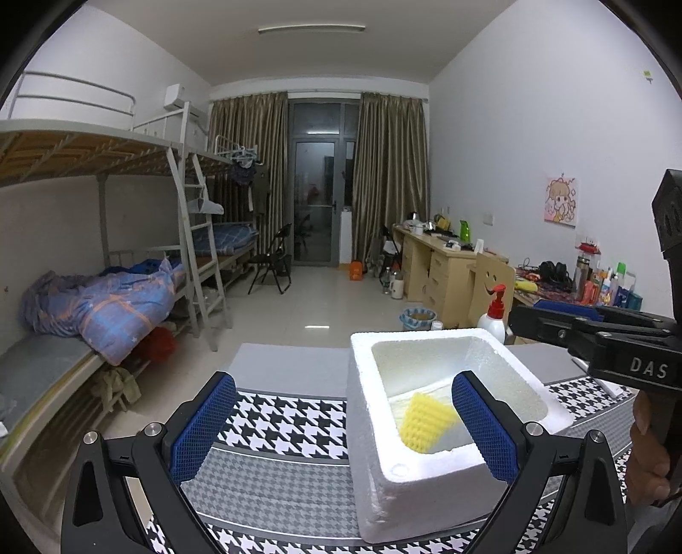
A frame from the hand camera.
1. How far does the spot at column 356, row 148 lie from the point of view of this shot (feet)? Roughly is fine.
I'd say 11ft.
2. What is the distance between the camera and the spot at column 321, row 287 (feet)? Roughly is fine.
About 10ft.
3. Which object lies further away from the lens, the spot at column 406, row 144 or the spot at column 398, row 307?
The spot at column 406, row 144 is more distant.
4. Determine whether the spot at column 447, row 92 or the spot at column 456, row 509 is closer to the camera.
The spot at column 456, row 509 is the nearer one.
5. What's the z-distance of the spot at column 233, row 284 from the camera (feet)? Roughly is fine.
The camera is 10ft from the spot at column 233, row 284.
